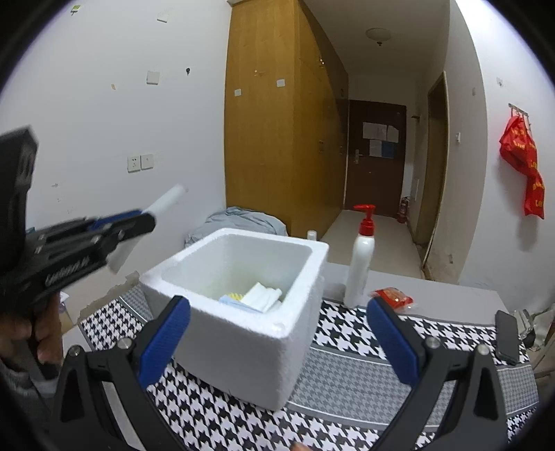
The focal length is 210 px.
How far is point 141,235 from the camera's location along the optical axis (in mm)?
153

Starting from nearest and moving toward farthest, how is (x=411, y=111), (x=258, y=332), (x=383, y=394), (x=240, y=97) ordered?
1. (x=258, y=332)
2. (x=383, y=394)
3. (x=240, y=97)
4. (x=411, y=111)

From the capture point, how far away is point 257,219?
4.973ft

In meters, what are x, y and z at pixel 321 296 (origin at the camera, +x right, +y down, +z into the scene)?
(0.061, 0.086, 0.289)

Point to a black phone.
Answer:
(506, 335)

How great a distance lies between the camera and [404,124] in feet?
9.15

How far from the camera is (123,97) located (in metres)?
0.71

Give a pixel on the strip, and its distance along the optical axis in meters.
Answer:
(166,201), 0.179 meters

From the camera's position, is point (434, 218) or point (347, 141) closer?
point (434, 218)

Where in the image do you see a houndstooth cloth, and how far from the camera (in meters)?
(346,333), 0.328 meters

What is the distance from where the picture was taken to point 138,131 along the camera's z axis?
884 millimetres

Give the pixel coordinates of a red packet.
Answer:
(393, 297)

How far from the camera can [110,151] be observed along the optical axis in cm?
76.5

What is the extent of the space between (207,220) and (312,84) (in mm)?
1421

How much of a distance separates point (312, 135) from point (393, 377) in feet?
5.85

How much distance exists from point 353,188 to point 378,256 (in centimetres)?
185.8

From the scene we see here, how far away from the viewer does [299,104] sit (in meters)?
1.31

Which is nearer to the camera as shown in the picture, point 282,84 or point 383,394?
point 383,394

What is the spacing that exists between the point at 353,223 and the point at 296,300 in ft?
10.43

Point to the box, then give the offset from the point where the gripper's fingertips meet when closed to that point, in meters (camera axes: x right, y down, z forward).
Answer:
[243,333], offset (-0.027, 0.037, 0.018)

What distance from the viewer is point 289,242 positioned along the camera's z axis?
0.29 metres

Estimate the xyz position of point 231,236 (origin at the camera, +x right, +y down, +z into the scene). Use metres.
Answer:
(-0.071, 0.000, 0.320)
